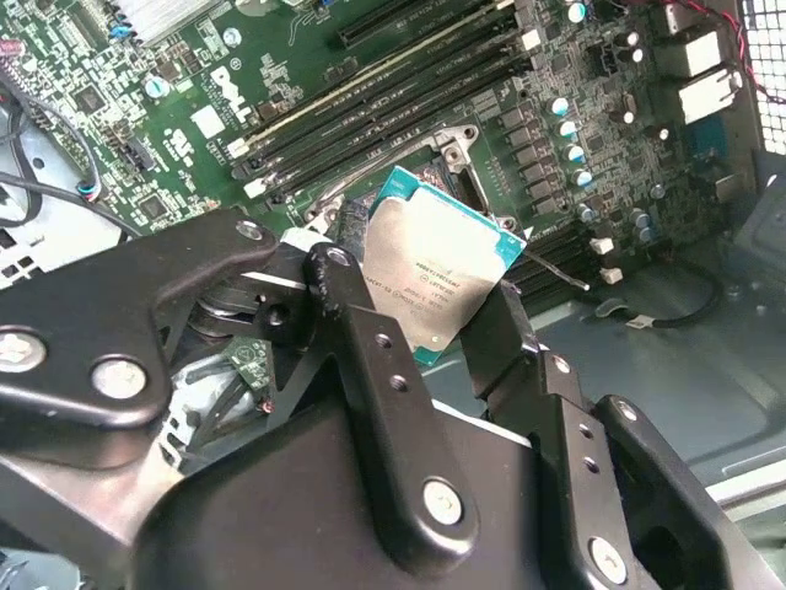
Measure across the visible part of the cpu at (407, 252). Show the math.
Real size ≈ 4.1 cm
Opposite edges: (367, 222), (479, 307)
Size in pixels = √((479 - 367)² + (307 - 222)²) = 141 px
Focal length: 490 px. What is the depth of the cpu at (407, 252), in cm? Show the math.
Depth = focal length · real size / size in pixels = 490 · 4.1 / 141 = 14.2 cm
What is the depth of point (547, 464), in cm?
8.5
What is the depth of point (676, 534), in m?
0.09
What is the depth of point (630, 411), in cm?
11.3
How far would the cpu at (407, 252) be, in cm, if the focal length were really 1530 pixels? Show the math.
Depth = focal length · real size / size in pixels = 1530 · 4.1 / 141 = 44.5 cm
